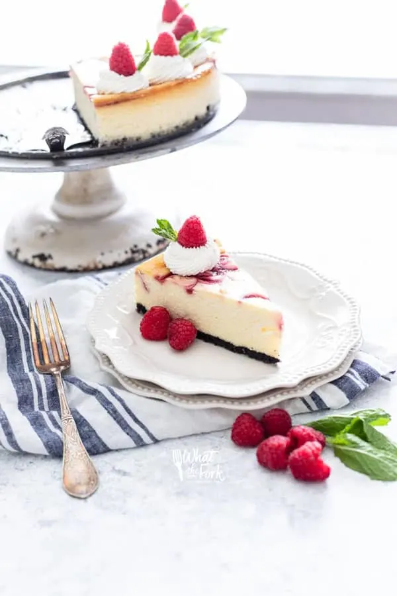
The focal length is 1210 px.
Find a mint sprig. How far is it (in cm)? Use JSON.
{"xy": [347, 418], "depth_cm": 88.3}
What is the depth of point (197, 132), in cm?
112.2
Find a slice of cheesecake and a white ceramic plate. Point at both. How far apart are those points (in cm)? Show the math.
Slice of cheesecake: at (216, 305), depth ≈ 96.0 cm
White ceramic plate: at (224, 368), depth ≈ 94.0 cm
Difference in the image plane ≈ 4.9 cm
Depth difference = 96.0 - 94.0 = 2.0 cm
Total distance = √(difference in the image plane² + depth difference²) = √(4.9² + 2.0²) = 5.3 cm
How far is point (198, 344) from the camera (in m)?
0.975
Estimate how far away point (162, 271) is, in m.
0.983
